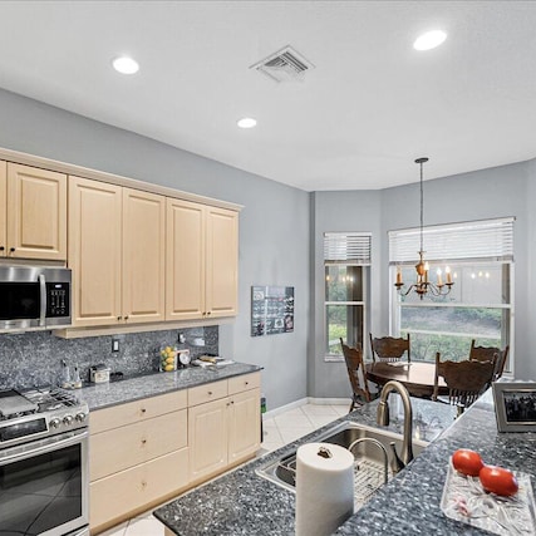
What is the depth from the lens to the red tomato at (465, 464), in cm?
110.8
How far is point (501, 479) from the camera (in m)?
1.013
